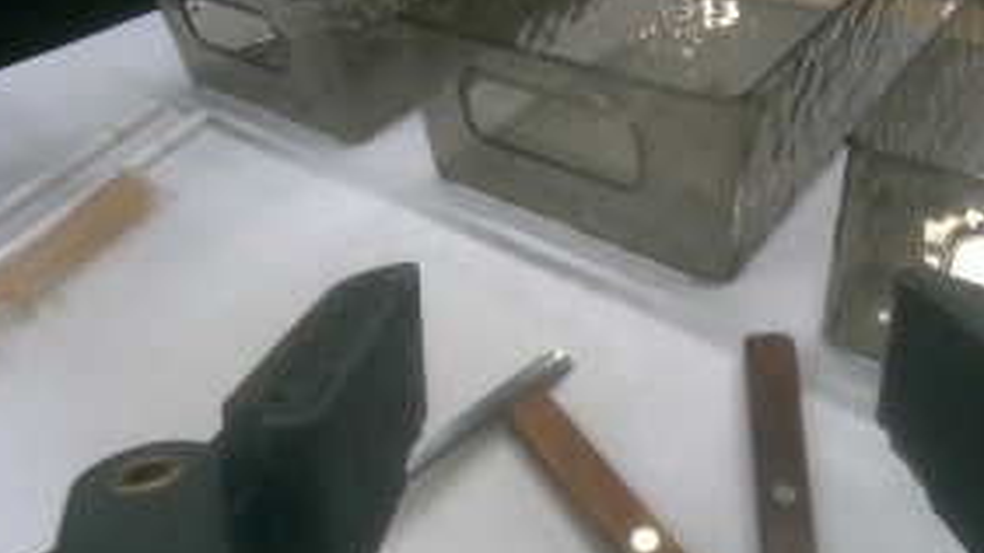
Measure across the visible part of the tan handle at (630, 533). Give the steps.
Actual size: about 1.4 cm
Edges: (611, 551), (653, 514)
Apparent size = sqrt((653 - 611)^2 + (551 - 514)^2) = 56 px
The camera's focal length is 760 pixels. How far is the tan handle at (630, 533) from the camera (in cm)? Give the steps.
Distance = focal length * actual size / apparent size = 760 * 1.4 / 56 = 19.0 cm
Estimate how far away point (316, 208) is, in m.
0.34
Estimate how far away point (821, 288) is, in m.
0.28
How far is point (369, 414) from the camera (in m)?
0.08
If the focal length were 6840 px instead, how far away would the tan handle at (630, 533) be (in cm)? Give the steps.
Distance = focal length * actual size / apparent size = 6840 * 1.4 / 56 = 171.0 cm
